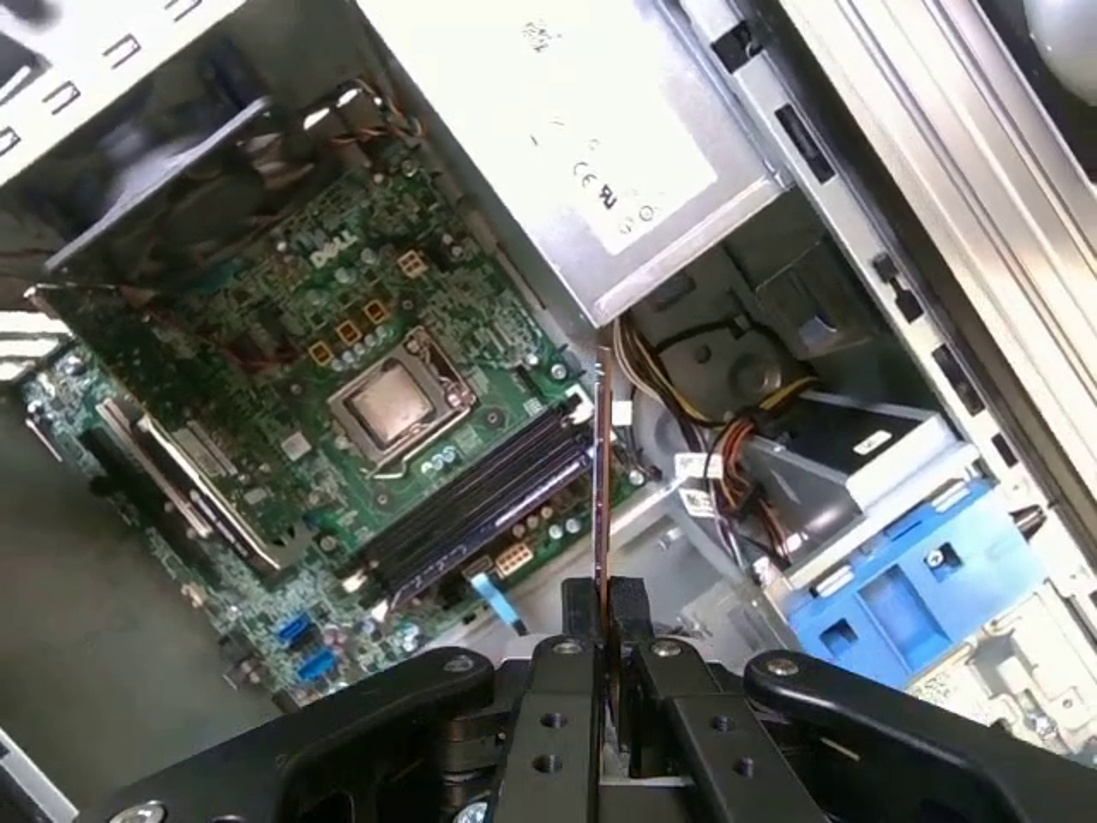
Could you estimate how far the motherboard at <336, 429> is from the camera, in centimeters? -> Roughly 36.4 cm
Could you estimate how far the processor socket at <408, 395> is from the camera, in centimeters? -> Roughly 36.1 cm
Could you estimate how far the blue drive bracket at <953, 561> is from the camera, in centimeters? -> Roughly 22.8 cm
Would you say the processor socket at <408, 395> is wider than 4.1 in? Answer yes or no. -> No
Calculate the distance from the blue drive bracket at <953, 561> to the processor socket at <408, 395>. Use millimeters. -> Roughly 258 mm
